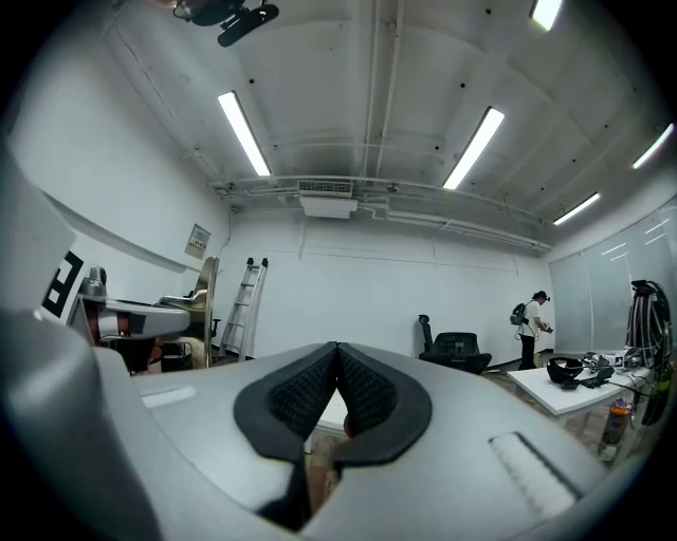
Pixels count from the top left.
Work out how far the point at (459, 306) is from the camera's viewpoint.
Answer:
Roughly 4.73m.
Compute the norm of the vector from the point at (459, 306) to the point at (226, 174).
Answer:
Roughly 9.84m.
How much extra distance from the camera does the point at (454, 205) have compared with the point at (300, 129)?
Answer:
Roughly 1.59m.
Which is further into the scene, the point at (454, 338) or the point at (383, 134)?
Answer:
The point at (383, 134).
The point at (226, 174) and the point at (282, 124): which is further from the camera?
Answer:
The point at (226, 174).
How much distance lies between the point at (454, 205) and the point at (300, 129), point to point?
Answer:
Roughly 6.06m.
